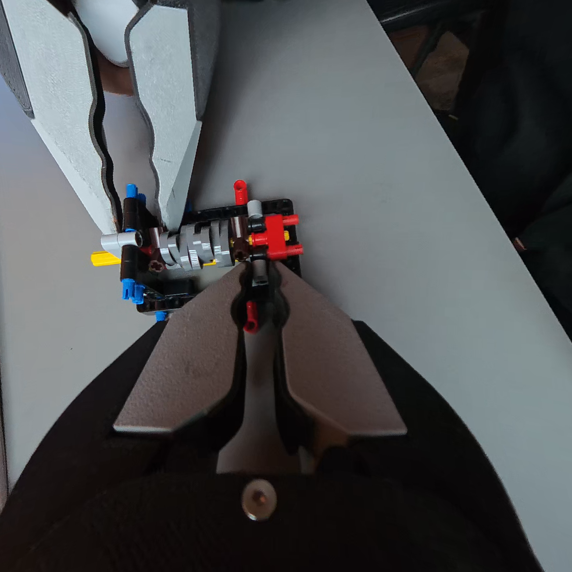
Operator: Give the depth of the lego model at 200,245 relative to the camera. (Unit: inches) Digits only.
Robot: 5.4
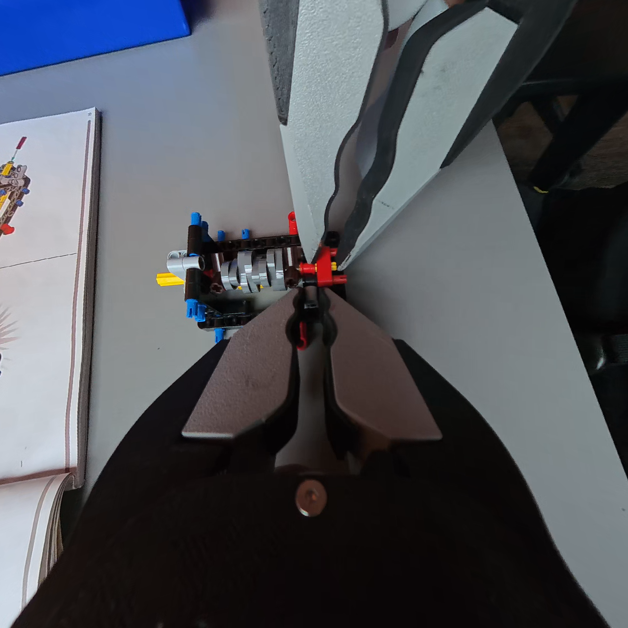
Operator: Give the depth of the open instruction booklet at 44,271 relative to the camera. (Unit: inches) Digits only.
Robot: 6.7
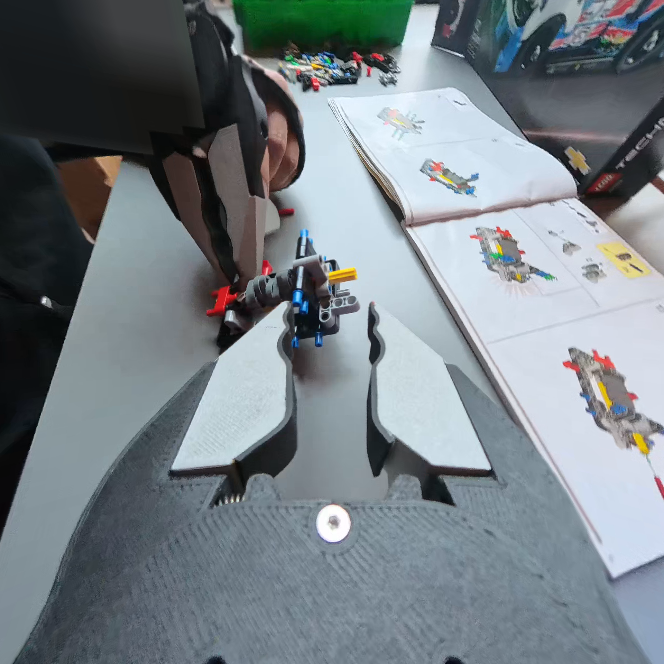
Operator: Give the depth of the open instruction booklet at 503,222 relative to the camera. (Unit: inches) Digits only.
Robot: 10.5
